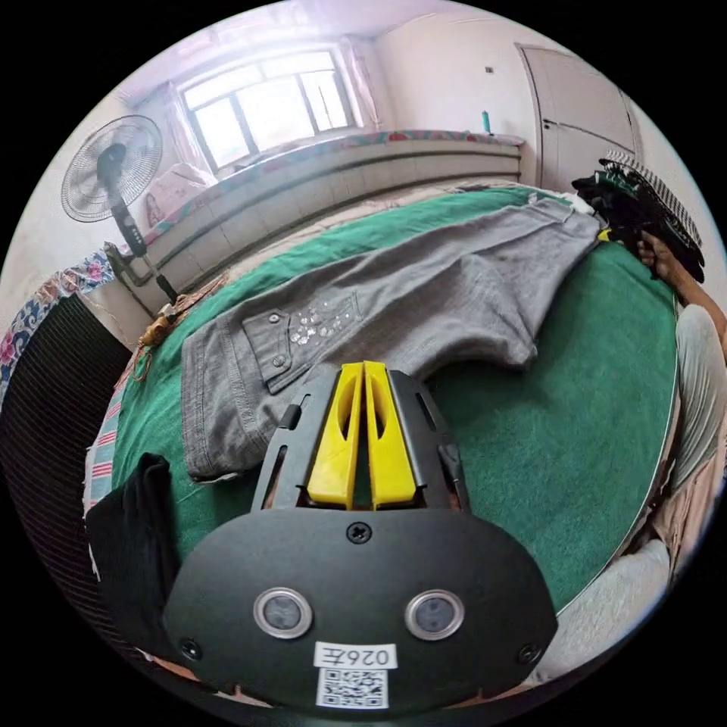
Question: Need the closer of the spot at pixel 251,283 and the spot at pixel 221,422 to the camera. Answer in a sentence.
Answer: Of the two, the spot at pixel 251,283 and the spot at pixel 221,422, the one nearest the camera is the spot at pixel 221,422.

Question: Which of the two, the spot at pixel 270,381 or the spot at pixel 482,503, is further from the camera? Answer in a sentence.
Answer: For the spot at pixel 270,381 versus the spot at pixel 482,503, the deeper object is the spot at pixel 270,381.

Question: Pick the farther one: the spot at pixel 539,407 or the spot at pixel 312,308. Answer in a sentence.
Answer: Between the spot at pixel 312,308 and the spot at pixel 539,407, the one that lies farther from the camera is the spot at pixel 312,308.

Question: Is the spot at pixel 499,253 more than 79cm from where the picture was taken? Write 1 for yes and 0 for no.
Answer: 0

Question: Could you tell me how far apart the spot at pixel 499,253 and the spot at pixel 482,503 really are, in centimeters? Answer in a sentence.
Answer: Measured point to point, the spot at pixel 499,253 and the spot at pixel 482,503 are 40.6cm apart.

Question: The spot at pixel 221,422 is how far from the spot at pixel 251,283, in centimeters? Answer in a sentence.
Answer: Taking depth into account, the spot at pixel 251,283 and the spot at pixel 221,422 are 36.5cm apart.

